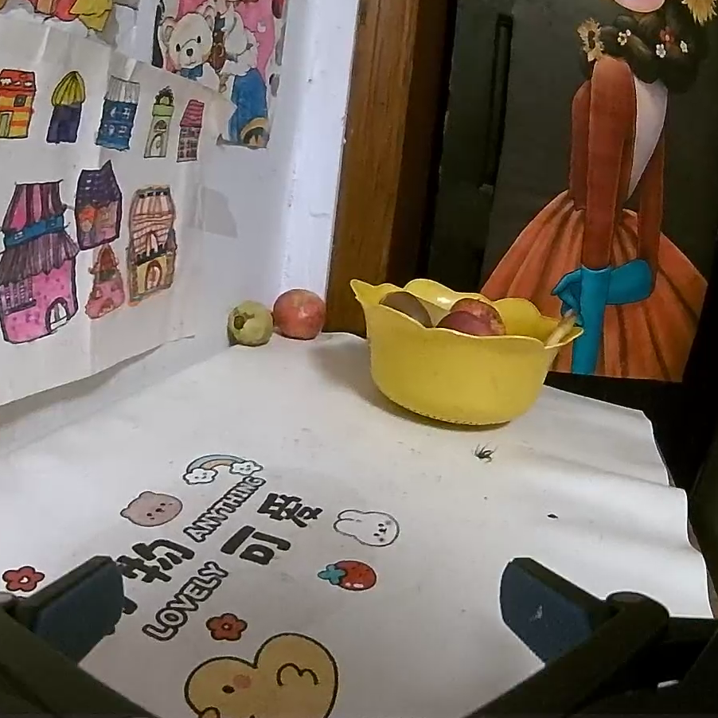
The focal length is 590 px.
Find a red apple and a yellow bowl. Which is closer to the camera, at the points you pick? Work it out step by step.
Red apple: at (299, 310), depth: about 72.8 cm
Yellow bowl: at (446, 375), depth: about 48.2 cm
Depths: 48.2 < 72.8
Closer to the camera: yellow bowl
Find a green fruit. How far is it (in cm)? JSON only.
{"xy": [251, 325], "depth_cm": 67.8}
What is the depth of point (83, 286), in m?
0.42
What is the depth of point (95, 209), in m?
0.41
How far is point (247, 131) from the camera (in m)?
0.61
